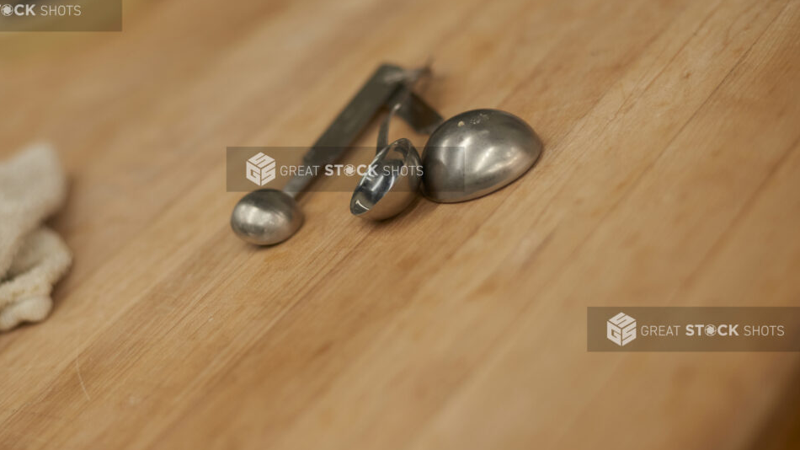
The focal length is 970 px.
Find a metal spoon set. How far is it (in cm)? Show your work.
Location: (400, 163)
Opposite edges: (236, 206), (527, 124)
Size in pixels = √((527 - 236)² + (206 - 124)²) = 302 px
Physical size ≈ 10.3 cm
Depth = focal length × physical size / size in pixels = 970 × 10.3 / 302 = 33.1 cm
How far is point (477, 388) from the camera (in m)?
0.274
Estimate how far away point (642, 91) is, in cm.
34.1
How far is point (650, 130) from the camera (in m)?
0.323
